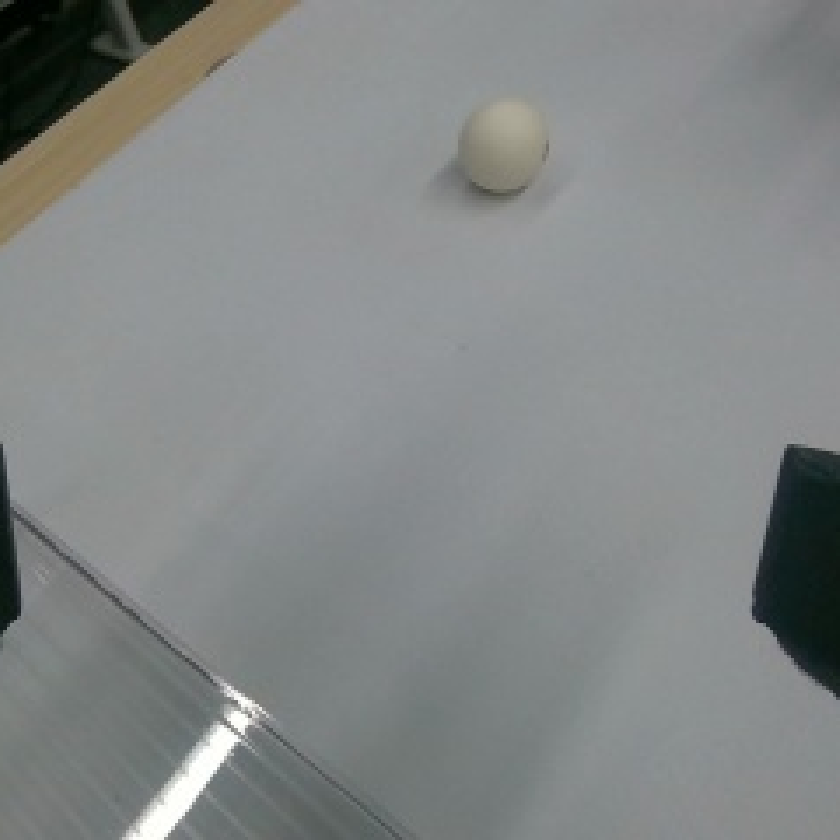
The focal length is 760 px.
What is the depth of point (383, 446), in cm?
28.9
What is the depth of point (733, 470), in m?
0.257
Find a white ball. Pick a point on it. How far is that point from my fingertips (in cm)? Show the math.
Where the fingertips would meet: at (387, 464), depth ≈ 11.2 cm
White ball: at (505, 134), depth ≈ 32.8 cm
Ahead = object depth − fingertip depth = 32.8 − 11.2 = 21.6 cm
Right of the fingertips ≈ 7.2 cm
Down from the fingertips ≈ -13.0 cm
Straight-line distance = √(ahead² + right² + down²) = √(21.6² + 7.2² + (-13.0)²) = 26.2 cm
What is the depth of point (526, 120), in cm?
33.0
